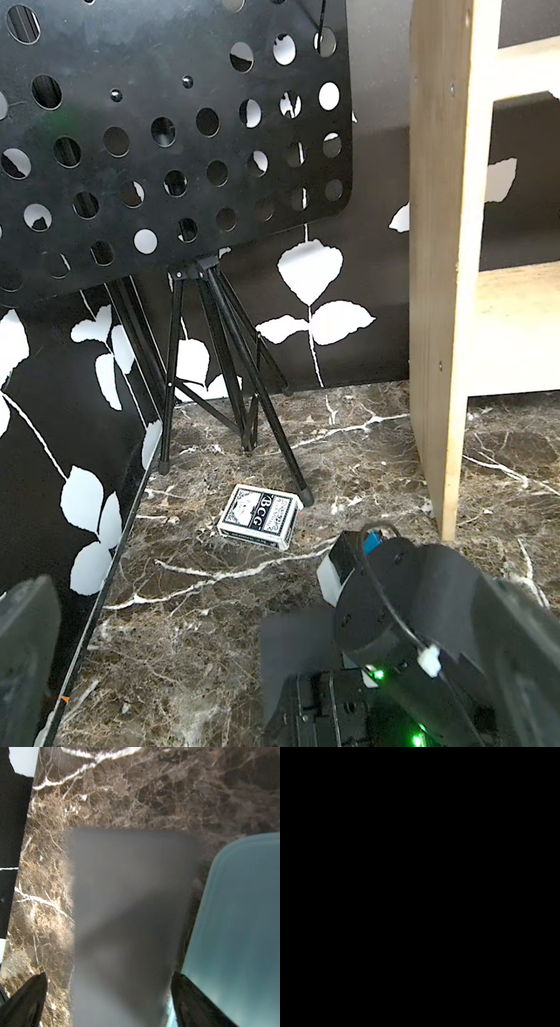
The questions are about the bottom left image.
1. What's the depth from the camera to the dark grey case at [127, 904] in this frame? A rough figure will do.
15 centimetres
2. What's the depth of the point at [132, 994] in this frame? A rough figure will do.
14 centimetres
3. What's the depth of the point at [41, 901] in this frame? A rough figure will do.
21 centimetres
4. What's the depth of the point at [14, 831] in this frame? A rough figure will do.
24 centimetres
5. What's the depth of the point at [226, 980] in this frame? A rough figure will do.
12 centimetres
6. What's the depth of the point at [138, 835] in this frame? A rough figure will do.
14 centimetres
